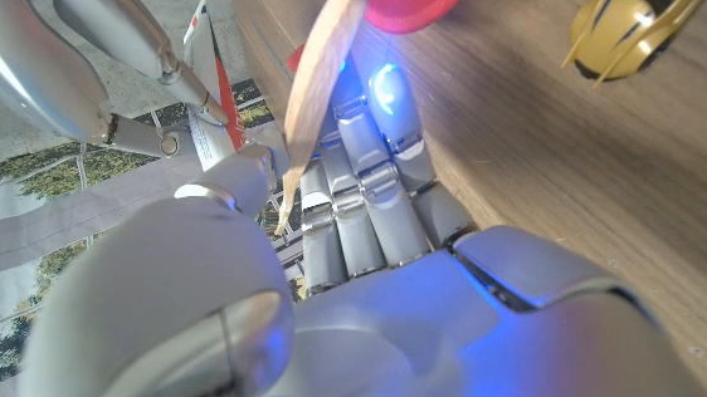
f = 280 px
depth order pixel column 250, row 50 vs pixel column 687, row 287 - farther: Pixel column 250, row 50
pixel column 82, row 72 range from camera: 17.8 centimetres
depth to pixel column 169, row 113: 91.1 centimetres
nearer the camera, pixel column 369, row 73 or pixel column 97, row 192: Pixel column 369, row 73
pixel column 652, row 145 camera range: 11.9 centimetres
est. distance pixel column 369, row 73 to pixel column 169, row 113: 86.1 centimetres
